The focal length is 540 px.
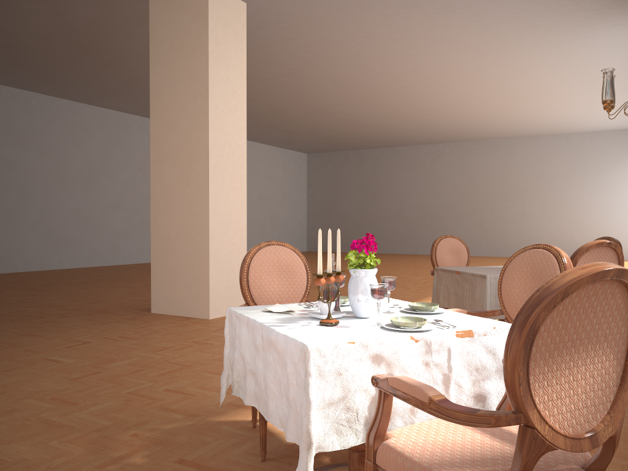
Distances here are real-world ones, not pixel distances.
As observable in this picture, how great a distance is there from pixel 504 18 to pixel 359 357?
7.64m

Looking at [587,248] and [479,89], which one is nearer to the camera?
[587,248]

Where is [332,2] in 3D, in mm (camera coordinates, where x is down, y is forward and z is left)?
(-3198, 7248, -241)

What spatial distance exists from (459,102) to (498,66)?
2.89 metres

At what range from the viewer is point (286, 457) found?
2371 millimetres

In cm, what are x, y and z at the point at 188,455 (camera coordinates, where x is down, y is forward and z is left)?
(94, 238, 55)

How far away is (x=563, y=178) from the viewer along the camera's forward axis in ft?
57.2

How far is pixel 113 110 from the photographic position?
45.9 ft

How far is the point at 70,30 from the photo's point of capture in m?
8.31

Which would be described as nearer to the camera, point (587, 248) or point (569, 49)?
point (587, 248)

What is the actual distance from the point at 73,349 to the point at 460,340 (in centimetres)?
366

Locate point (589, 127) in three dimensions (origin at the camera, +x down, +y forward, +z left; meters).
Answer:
(-3.44, 16.36, -8.29)

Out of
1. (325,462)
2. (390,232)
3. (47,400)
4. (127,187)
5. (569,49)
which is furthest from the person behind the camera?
(390,232)

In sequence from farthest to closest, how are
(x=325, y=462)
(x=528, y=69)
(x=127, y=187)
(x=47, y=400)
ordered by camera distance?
(x=127, y=187)
(x=528, y=69)
(x=47, y=400)
(x=325, y=462)

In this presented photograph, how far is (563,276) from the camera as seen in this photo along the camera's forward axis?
111cm

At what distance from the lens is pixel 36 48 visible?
914cm

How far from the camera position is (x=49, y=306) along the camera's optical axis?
6785 mm

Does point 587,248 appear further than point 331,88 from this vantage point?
No

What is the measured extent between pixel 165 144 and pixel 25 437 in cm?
414

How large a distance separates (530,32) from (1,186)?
10680 mm

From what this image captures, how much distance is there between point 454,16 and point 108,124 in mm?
9509

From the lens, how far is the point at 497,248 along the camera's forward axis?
18539mm

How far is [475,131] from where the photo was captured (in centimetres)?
1702
